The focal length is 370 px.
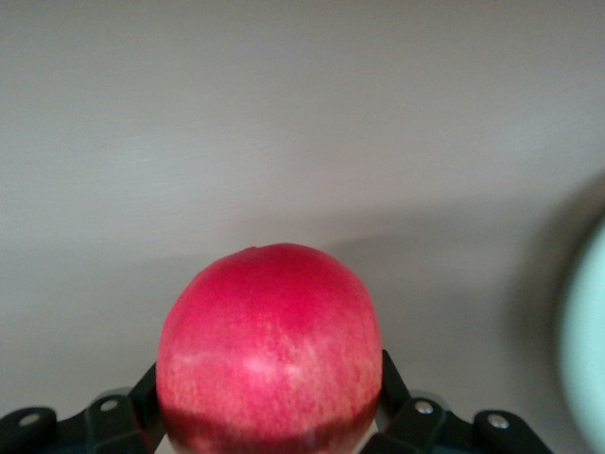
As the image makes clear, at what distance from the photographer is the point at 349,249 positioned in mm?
228

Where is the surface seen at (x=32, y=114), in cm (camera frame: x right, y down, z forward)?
(-16.7, -7.0, 22.2)

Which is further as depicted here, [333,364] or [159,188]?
[159,188]

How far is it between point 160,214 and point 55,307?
0.092 meters

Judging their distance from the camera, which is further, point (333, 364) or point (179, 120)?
point (179, 120)

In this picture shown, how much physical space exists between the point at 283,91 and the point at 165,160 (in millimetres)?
83

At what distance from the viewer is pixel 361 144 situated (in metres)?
0.223

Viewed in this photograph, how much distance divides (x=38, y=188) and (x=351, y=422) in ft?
0.757

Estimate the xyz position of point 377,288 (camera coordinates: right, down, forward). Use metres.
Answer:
(0.046, 0.037, 0.229)

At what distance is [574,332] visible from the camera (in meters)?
0.211

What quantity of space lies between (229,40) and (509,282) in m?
0.227

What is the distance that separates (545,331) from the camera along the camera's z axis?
228mm

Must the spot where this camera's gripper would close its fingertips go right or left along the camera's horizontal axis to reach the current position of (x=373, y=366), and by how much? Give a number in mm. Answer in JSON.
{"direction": "right", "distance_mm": 33}

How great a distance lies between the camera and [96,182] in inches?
8.87

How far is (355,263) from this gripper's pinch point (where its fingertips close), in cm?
8.6

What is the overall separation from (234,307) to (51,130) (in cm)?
19.8

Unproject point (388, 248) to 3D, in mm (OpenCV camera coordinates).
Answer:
(52, 12, 228)

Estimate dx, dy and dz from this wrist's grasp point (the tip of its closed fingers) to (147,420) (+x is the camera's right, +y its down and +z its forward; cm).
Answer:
(-4.0, 0.2, -4.7)

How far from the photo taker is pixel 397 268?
228 millimetres

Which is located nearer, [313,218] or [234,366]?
[234,366]

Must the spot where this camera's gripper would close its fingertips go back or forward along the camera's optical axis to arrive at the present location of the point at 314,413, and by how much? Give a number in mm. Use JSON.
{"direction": "back", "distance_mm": 65}

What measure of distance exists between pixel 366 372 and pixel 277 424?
1.23 inches

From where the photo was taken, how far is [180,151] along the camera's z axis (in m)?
0.224

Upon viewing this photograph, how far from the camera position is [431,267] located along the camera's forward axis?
22.8 cm

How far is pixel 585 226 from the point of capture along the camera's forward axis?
0.730ft
